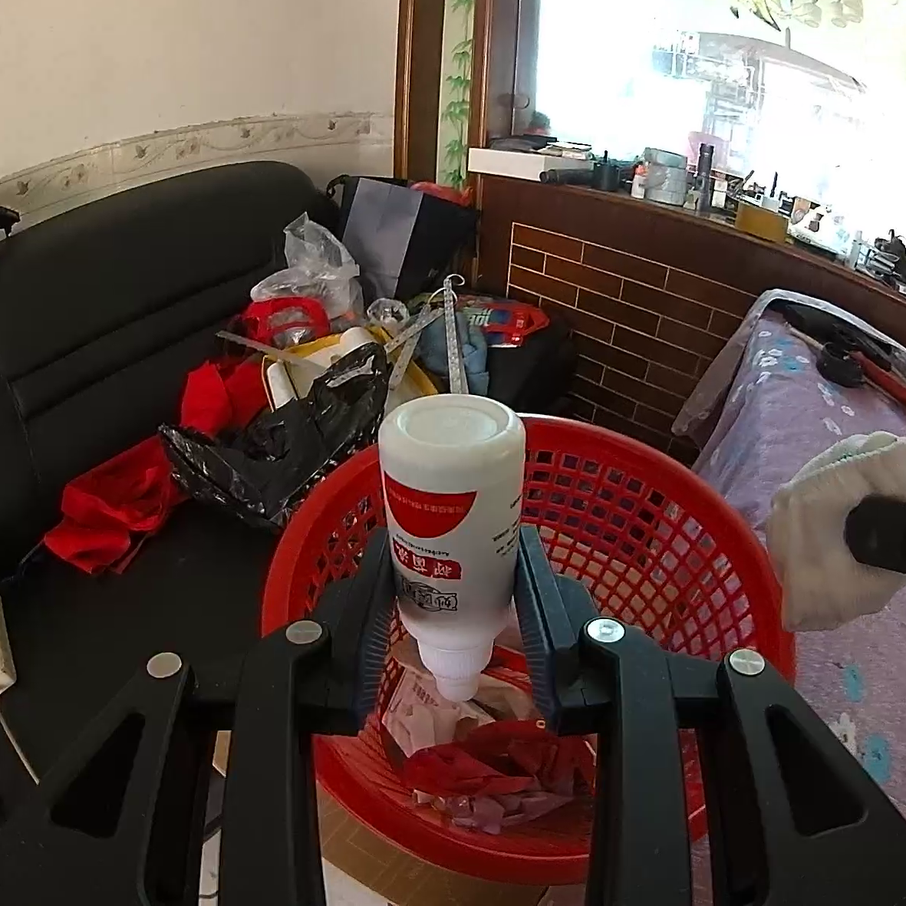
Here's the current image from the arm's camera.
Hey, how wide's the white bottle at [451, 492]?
2.8 centimetres
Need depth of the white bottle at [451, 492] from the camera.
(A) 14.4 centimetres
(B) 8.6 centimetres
(B)
